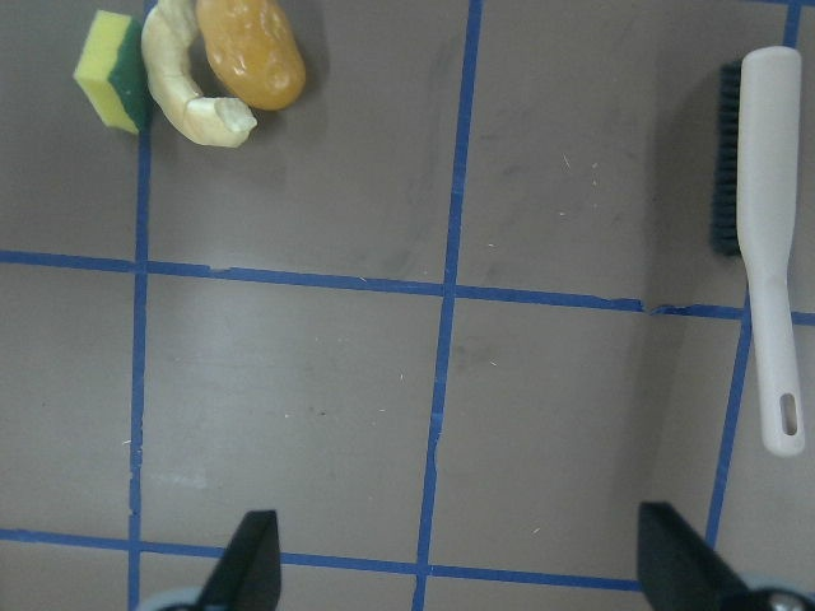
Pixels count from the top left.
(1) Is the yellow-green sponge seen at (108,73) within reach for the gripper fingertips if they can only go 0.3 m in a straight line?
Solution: no
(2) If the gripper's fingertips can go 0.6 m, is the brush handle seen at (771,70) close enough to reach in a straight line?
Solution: yes
